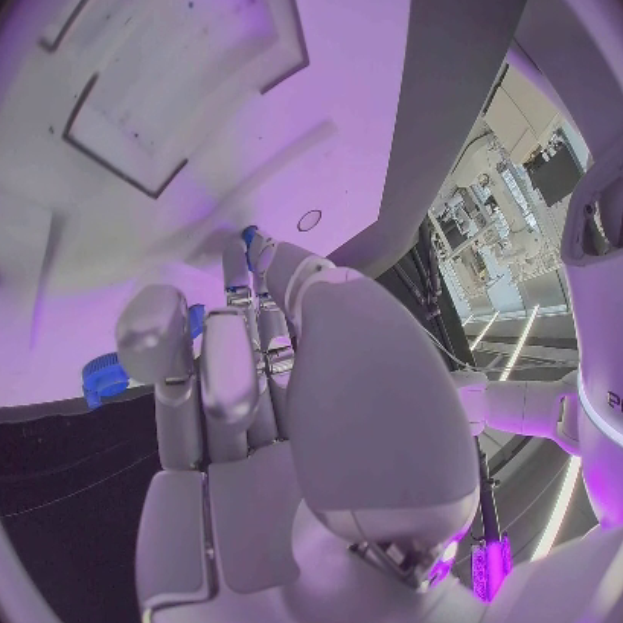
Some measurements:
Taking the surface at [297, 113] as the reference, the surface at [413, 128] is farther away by 5 cm.
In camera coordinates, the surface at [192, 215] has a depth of 10 cm.
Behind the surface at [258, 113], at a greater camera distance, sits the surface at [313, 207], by 8 cm.
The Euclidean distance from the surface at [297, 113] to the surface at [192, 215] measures 7 cm.
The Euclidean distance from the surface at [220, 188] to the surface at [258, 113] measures 4 cm.
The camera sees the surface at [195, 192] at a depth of 9 cm.
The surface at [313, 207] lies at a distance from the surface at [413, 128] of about 10 cm.
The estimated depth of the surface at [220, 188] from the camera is 9 cm.
